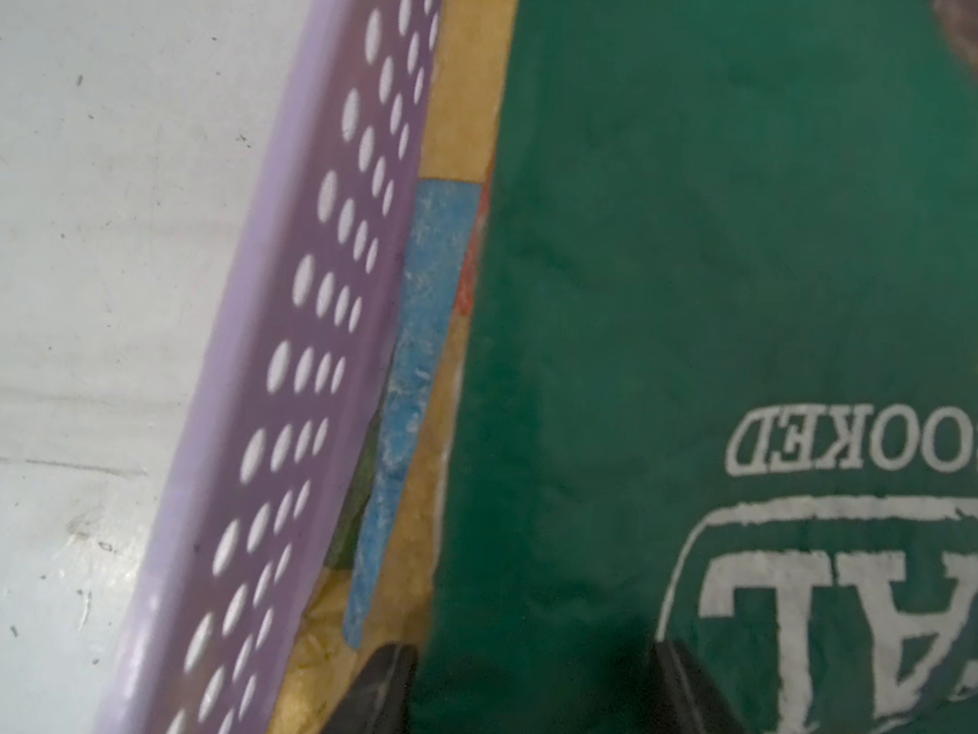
Depth-wise, along the approach, the dark green bag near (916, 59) lies in front of the fingers by 0.05 metres.
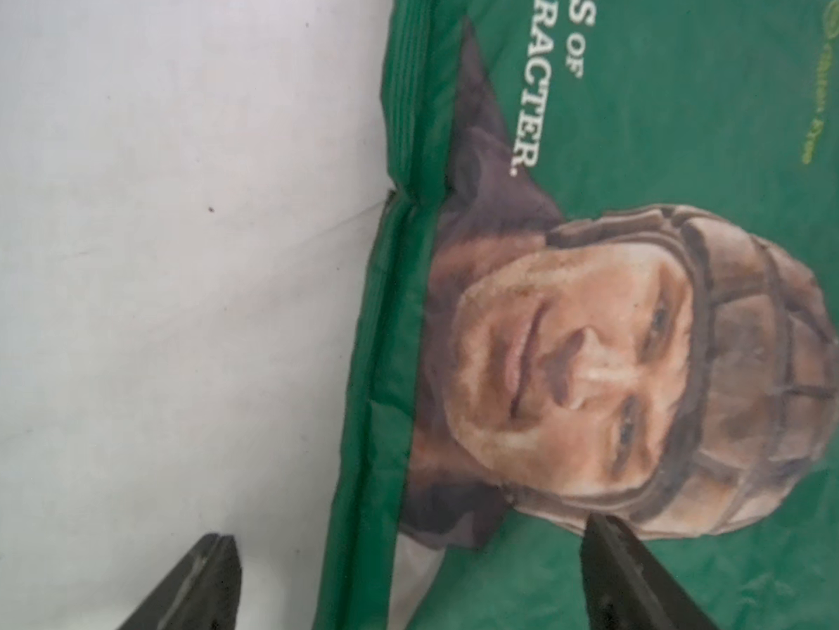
Depth-wise, along the approach, the green bag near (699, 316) lies in front of the fingers by 0.03 metres.
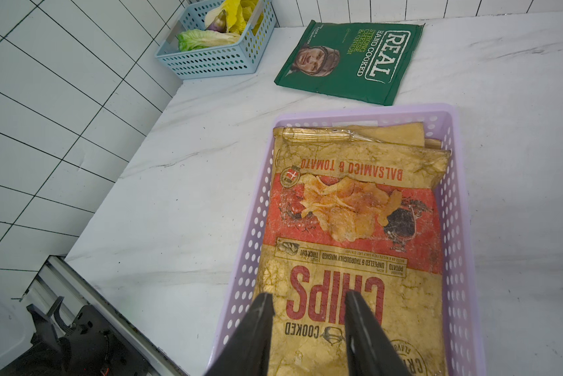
Depth-wise, along the approach, the CHIPS bag near (353, 234) lies in front of the fingers by 0.15 metres.
